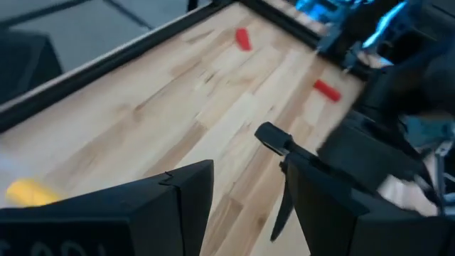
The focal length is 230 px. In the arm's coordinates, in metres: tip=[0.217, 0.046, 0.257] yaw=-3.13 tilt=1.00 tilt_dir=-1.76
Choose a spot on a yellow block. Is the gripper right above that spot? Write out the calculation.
Yellow block: pixel (27, 193)
Where the gripper would land: (178, 252)
Gap right in the image ≈ -0.197 m
Gap up in the image ≈ 0.052 m
Image right, in the arm's axes = (cos(yaw), sin(yaw)) = (cos(-3.13), sin(-3.13)) = (-1.000, -0.012)
Image up, in the arm's axes = (-sin(yaw), cos(yaw)) = (0.012, -1.000)
Move = gap right × image right + gap up × image up = -0.197 × (-1.000, -0.012) + 0.052 × (0.012, -1.000) = (0.198, -0.050) m
Target = tip + move = (0.217, 0.046) + (0.198, -0.050) = (0.415, -0.004) m
Distance to move = √(0.198² + (-0.050)²) = 0.204 m
Lined up (within 0.02 m)? 0.204 ≥ 0.02, so no
